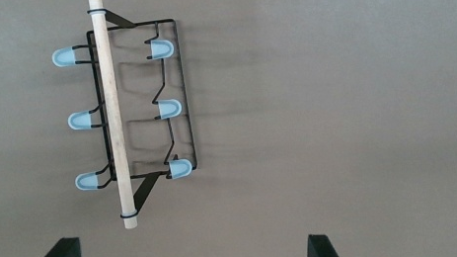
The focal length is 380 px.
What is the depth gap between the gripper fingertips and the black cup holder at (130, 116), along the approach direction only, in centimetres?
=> 41
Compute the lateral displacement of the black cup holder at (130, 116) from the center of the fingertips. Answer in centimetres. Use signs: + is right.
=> -13
